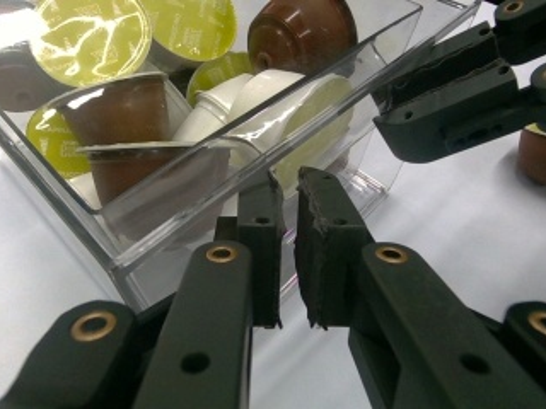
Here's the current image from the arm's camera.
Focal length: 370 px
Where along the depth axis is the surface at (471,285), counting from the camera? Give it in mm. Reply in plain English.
It's roughly 192 millimeters from the lens.
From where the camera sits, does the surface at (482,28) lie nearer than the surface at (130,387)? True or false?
False.
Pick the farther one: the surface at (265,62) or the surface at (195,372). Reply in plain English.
The surface at (265,62) is the farther one.
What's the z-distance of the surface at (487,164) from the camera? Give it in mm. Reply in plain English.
I'd say 246 millimeters.
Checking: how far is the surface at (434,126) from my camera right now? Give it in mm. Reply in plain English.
The depth is 118 millimeters.
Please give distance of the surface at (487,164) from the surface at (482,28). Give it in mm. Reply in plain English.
The distance is about 146 millimeters.
